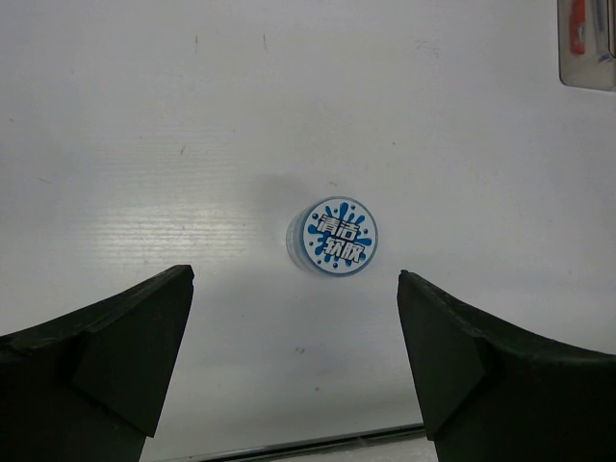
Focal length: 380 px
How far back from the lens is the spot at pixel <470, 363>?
The camera is 82 millimeters from the spot at pixel <470, 363>.
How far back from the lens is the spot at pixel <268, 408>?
The camera is 341 millimeters from the spot at pixel <268, 408>.
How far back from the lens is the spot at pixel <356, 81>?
The camera is 379 millimeters from the spot at pixel <356, 81>.
